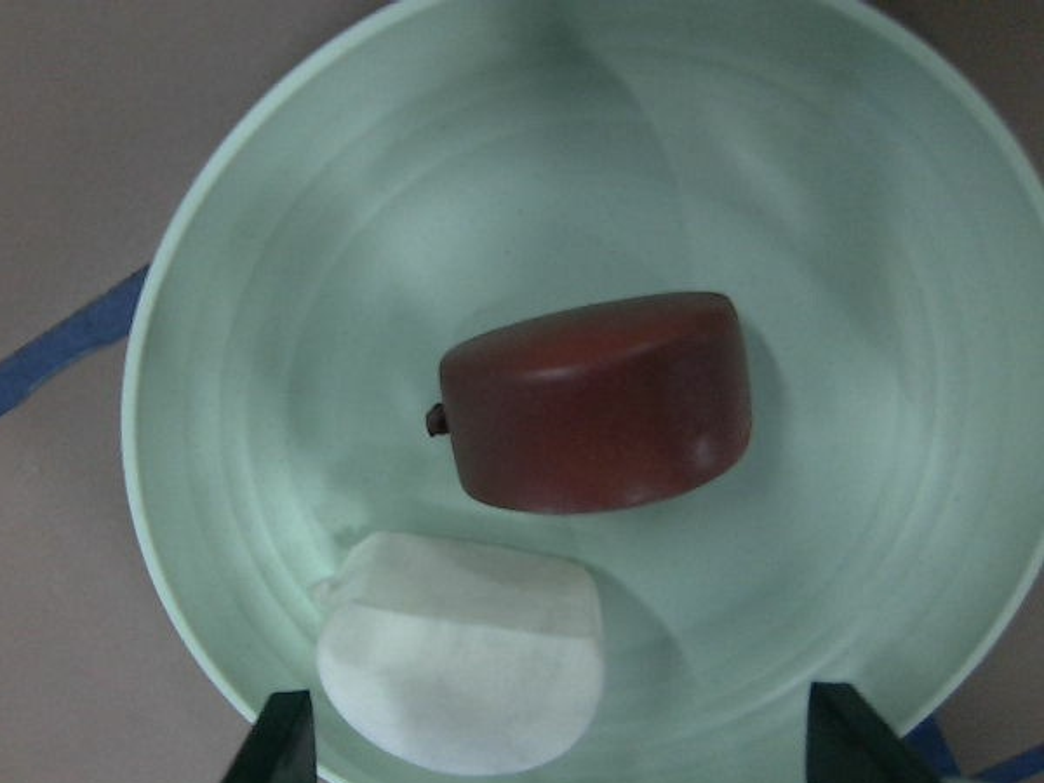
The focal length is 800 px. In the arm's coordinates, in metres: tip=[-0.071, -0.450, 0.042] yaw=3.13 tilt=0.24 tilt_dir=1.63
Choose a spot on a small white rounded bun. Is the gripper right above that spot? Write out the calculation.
Small white rounded bun: pixel (461, 655)
Spot straight below the gripper: (550, 682)
Offset right in the image: about -0.018 m
Offset up in the image: about 0.006 m
Image right, in the arm's axes = (cos(yaw), sin(yaw)) = (cos(3.13), sin(3.13)) = (-1.000, 0.012)
Image up, in the arm's axes = (-sin(yaw), cos(yaw)) = (-0.012, -1.000)
Move = offset right * image right + offset up * image up = -0.018 * (-1.000, 0.012) + 0.006 * (-0.012, -1.000) = (0.018, -0.006) m
Goal = tip + move = (-0.071, -0.450) + (0.018, -0.006) = (-0.053, -0.456) m
Distance to move = sqrt(0.018^2 + (-0.006)^2) = 0.019 m
Lined up (within 0.02 m)? 0.019 < 0.02, so yes
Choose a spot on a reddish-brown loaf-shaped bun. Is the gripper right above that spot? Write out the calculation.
Reddish-brown loaf-shaped bun: pixel (599, 401)
Spot straight below the gripper: (550, 682)
Offset right in the image: about 0.008 m
Offset up in the image: about 0.063 m
Image right, in the arm's axes = (cos(yaw), sin(yaw)) = (cos(3.13), sin(3.13)) = (-1.000, 0.012)
Image up, in the arm's axes = (-sin(yaw), cos(yaw)) = (-0.012, -1.000)
Move = offset right * image right + offset up * image up = 0.008 * (-1.000, 0.012) + 0.063 * (-0.012, -1.000) = (-0.009, -0.063) m
Goal = tip + move = (-0.071, -0.450) + (-0.009, -0.063) = (-0.080, -0.513) m
Distance to move = sqrt((-0.009)^2 + (-0.063)^2) = 0.064 m
Lined up (within 0.02 m)? 0.064 >= 0.02, so no
